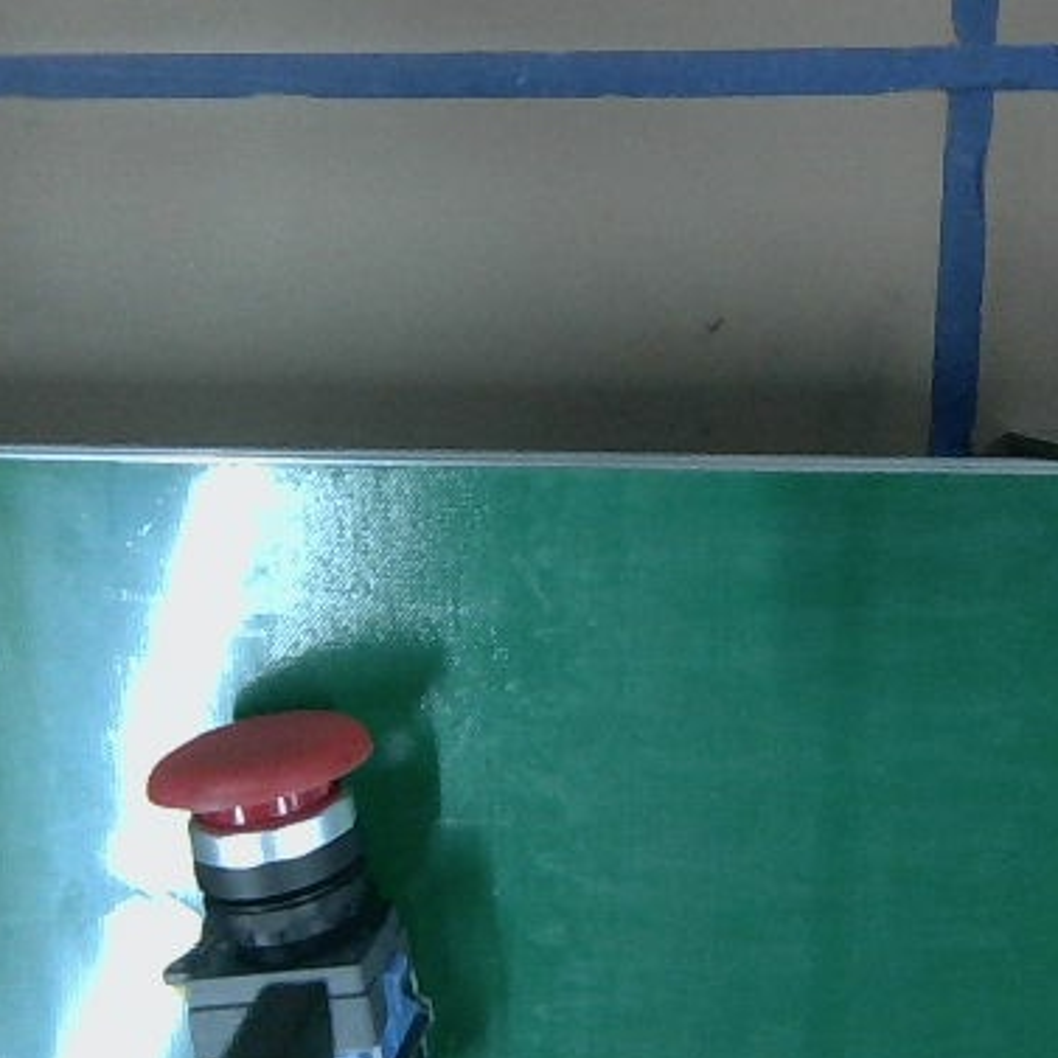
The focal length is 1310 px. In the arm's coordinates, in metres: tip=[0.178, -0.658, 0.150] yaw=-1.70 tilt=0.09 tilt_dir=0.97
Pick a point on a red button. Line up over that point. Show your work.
Red button: pixel (262, 773)
Spot straight below the gripper: (726, 808)
Offset right in the picture ≈ -0.080 m
Offset up in the picture ≈ 0.013 m
Picture right, in the arm's axes = (cos(yaw), sin(yaw)) = (cos(-1.70), sin(-1.70)) = (-0.129, -0.992)
Picture up, in the arm's axes = (-sin(yaw), cos(yaw)) = (0.992, -0.129)
Move = offset right × picture right + offset up × picture up = -0.080 × (-0.129, -0.992) + 0.013 × (0.992, -0.129) = (0.023, 0.078) m
Target = tip + move = (0.178, -0.658) + (0.023, 0.078) = (0.201, -0.580) m
Distance to move = √(0.023² + 0.078²) = 0.081 m
Lined up before the move (within 0.02 m)? 0.081 ≥ 0.02, so no
